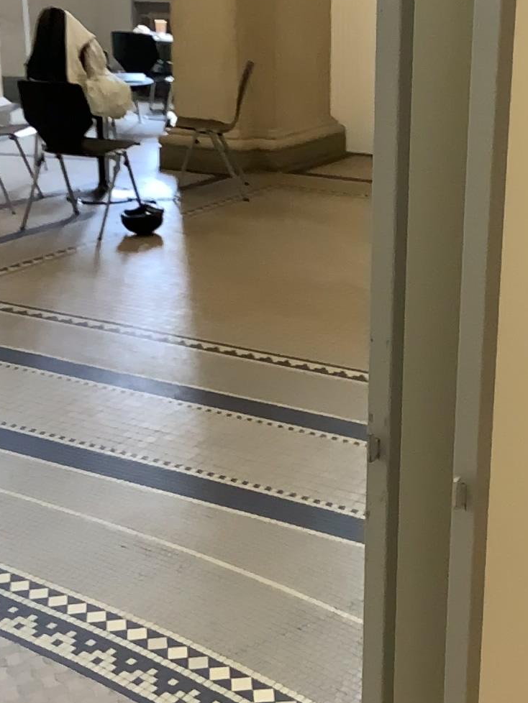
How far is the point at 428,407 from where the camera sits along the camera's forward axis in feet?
3.75

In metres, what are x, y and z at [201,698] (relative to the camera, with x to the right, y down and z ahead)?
(-0.13, 0.71, 2.44)

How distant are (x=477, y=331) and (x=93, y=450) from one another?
110 inches

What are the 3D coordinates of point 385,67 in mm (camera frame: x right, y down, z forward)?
(103, -242, 962)

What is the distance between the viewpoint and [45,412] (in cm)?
392

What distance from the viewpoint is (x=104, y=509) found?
3254mm

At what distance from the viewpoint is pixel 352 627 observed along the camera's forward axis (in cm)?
267

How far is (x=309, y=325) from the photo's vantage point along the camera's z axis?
15.3ft

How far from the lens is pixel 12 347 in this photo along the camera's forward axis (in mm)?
4511

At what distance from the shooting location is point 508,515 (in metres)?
1.07

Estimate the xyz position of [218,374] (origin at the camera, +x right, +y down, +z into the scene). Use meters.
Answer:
(-0.16, 0.08, 4.21)

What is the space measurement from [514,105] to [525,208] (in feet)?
0.32

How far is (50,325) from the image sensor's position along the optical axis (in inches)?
186

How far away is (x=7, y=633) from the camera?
2.69m
